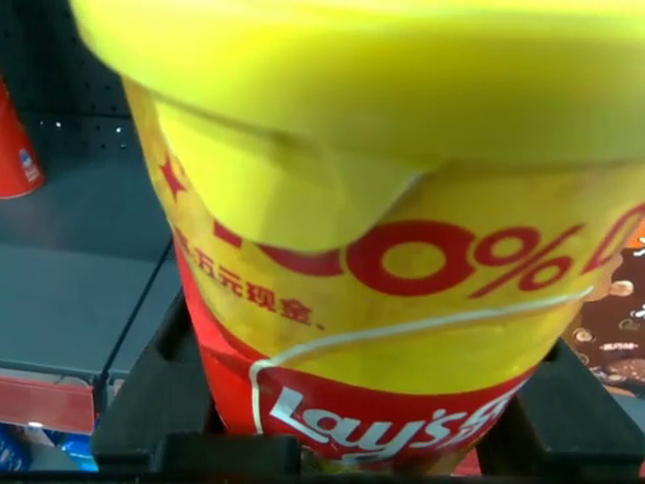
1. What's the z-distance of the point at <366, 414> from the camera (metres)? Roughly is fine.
0.07 m
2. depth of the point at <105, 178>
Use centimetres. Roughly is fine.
46 cm
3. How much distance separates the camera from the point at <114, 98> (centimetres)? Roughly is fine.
45 cm
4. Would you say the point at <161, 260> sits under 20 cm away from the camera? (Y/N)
N
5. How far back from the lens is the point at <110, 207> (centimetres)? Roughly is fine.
43 cm
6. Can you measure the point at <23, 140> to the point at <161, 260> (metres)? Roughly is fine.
0.20 m
